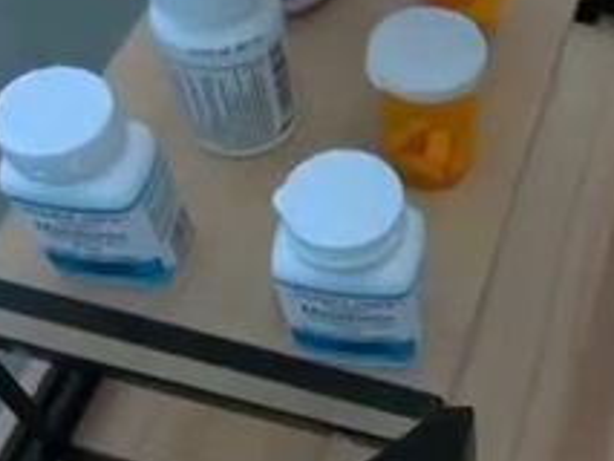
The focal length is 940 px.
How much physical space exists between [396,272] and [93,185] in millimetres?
109

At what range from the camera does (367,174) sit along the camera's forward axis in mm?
309

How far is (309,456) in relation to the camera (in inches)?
19.73

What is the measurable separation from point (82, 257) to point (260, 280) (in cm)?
6.5

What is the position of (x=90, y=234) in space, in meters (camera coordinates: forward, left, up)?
(0.366, 0.074, -0.002)

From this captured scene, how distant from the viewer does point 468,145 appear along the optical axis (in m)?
0.394

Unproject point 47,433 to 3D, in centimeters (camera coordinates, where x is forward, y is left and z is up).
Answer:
(50.4, 12.4, -10.2)

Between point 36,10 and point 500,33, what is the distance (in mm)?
1680

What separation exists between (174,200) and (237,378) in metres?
0.082

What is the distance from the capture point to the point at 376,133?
0.425 meters

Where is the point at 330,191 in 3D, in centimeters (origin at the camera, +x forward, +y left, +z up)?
(30.8, -0.9, 1.2)

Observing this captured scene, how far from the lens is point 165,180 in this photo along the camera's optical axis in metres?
0.372

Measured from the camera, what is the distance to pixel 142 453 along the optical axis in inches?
20.30

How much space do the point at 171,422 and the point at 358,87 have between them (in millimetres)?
209

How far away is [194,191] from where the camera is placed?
417 millimetres

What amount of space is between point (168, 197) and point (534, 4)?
21.1cm

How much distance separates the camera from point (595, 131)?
603 millimetres

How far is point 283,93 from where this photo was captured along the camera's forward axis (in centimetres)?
41.3
